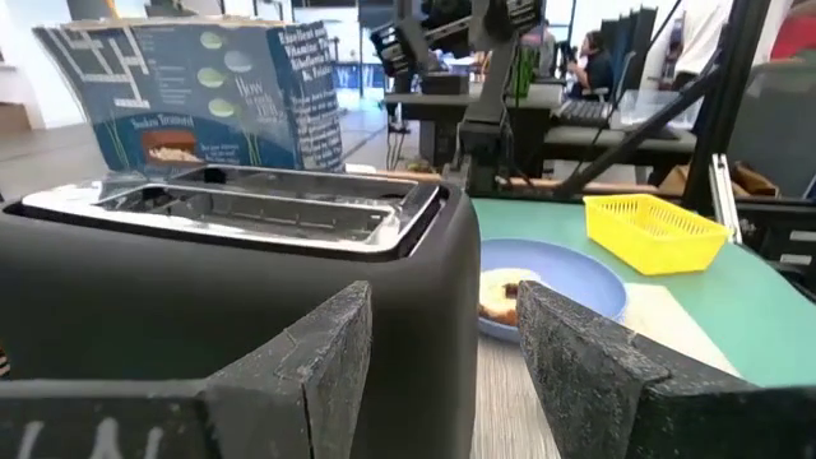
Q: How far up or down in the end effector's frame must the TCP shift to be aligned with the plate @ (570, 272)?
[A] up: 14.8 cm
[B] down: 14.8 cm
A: [B]
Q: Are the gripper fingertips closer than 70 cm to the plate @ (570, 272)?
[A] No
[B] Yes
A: [B]
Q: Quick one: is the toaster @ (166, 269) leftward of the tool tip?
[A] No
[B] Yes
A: [B]
